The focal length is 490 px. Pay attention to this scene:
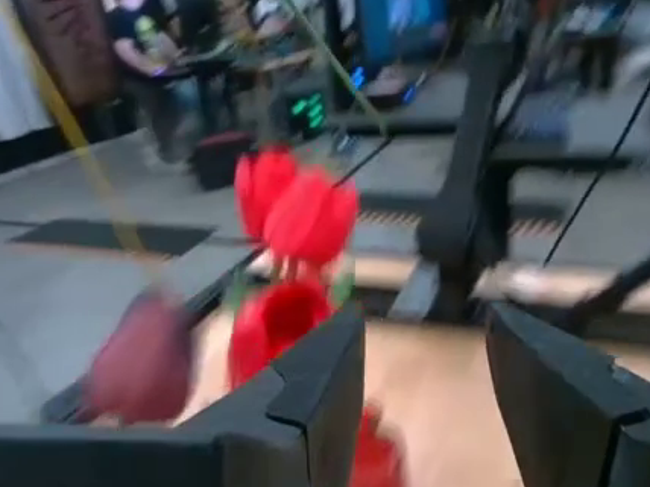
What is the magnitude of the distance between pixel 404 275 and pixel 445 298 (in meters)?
0.136

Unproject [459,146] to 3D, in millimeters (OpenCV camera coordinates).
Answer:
(171, -123, 609)

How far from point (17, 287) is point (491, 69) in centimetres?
339.0

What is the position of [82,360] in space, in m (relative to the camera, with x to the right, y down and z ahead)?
(-1.088, 0.532, 2.362)

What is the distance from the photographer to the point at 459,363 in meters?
0.579

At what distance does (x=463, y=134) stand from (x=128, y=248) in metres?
3.289

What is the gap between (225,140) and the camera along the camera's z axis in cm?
426.9

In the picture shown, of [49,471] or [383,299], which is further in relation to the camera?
[383,299]

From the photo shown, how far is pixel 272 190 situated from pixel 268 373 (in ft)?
0.485

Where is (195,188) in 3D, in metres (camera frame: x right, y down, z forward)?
(-1.155, -0.494, 4.628)

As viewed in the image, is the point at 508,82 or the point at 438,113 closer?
the point at 508,82

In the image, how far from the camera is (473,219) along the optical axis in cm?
58.2

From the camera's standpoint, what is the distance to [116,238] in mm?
3742

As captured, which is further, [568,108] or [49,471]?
[568,108]

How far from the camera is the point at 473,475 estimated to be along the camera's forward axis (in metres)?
0.437

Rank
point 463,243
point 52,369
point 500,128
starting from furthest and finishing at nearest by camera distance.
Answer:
point 52,369 → point 500,128 → point 463,243

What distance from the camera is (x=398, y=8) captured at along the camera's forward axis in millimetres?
1239

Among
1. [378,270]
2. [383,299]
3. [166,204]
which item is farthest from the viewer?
[166,204]

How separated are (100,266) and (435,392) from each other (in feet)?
10.485

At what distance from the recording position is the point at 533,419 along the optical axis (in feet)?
0.263

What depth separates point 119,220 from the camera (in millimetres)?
4123

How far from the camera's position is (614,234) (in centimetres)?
255.7

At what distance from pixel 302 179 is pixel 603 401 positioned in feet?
0.536
